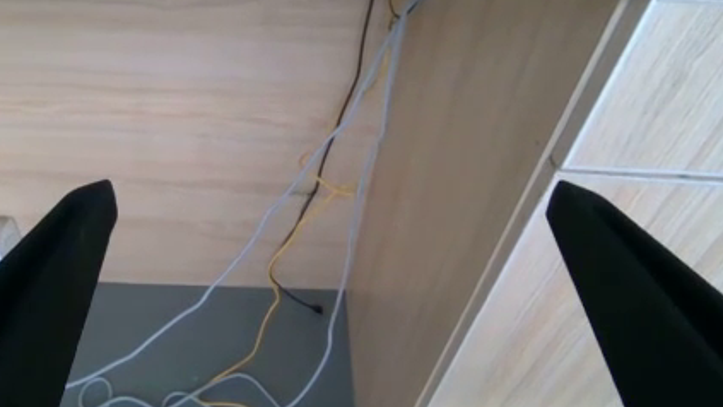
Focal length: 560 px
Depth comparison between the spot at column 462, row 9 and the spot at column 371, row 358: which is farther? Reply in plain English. I think the spot at column 371, row 358.
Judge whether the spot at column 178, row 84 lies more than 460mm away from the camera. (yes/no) Yes
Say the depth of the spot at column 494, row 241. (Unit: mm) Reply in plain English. About 515mm from the camera.
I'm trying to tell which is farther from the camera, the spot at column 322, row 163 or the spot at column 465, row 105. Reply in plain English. That's the spot at column 322, row 163.
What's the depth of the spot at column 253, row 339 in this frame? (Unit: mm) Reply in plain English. Maybe 1206mm.
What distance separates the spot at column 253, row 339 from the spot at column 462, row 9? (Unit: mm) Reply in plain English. Straight line: 826mm.
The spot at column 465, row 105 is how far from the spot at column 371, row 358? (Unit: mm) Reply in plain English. About 550mm apart.
